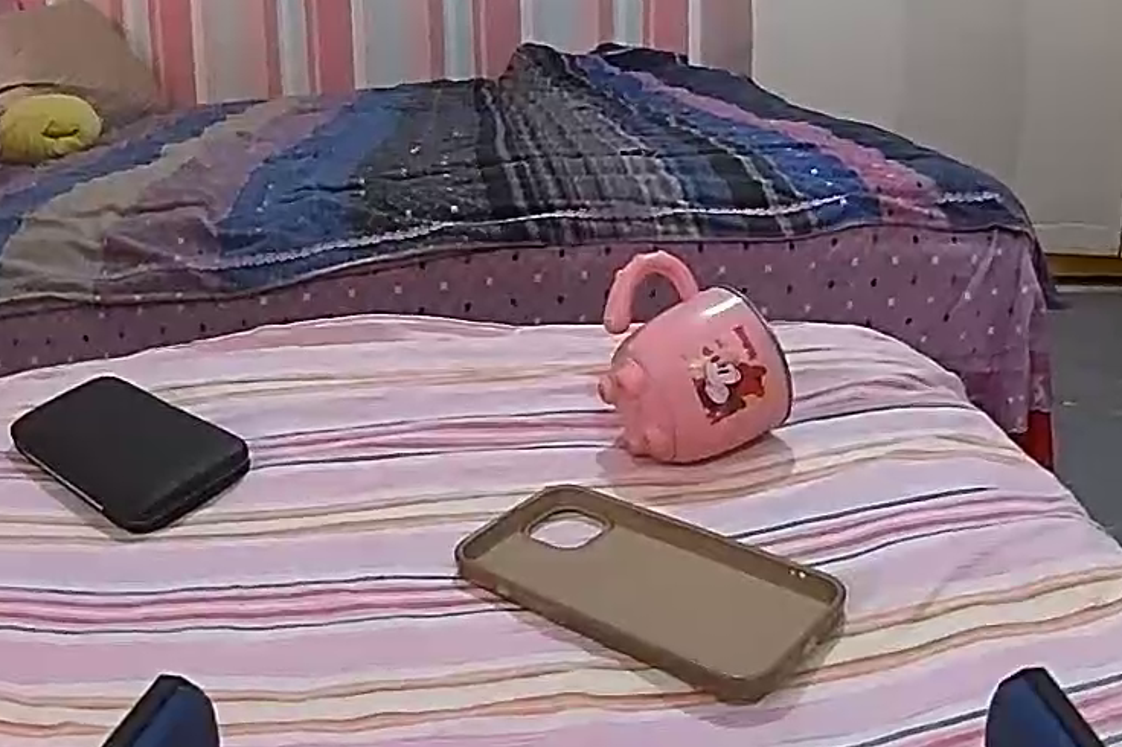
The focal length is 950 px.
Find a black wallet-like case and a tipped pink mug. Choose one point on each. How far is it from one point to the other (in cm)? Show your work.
Black wallet-like case: pixel (128, 452), depth ≈ 45.0 cm
Tipped pink mug: pixel (700, 378), depth ≈ 43.9 cm
Difference in the image plane ≈ 29.5 cm
Depth difference = 45.0 - 43.9 = 1.1 cm
Distance = √(difference in the image plane² + depth difference²) = √(29.5² + 1.1²) = 29.5 cm
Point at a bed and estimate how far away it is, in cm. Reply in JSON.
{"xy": [354, 200], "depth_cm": 106.1}
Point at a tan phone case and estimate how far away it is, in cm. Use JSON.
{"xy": [651, 589], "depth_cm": 36.7}
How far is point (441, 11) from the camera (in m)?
2.714
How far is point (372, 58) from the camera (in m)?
2.748
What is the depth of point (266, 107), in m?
2.194
